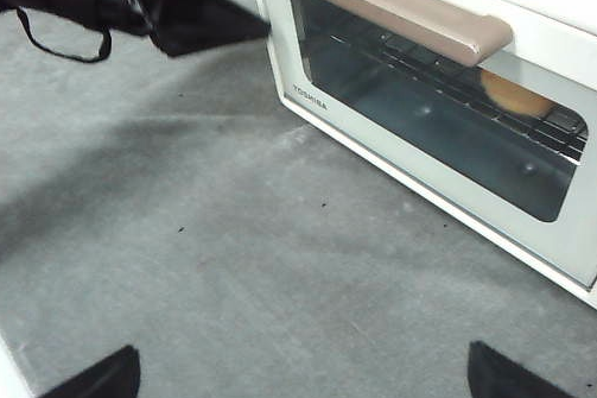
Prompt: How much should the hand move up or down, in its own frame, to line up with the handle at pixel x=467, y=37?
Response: The up/down offset of the handle at pixel x=467, y=37 from the tool axis, in the gripper's frame, is 66 millimeters up.

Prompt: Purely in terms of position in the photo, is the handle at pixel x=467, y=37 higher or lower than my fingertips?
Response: The handle at pixel x=467, y=37 is higher in the photo.

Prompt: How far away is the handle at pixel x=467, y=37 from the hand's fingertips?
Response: The Euclidean distance from the gripper fingertips to the handle at pixel x=467, y=37 is 180 millimeters.

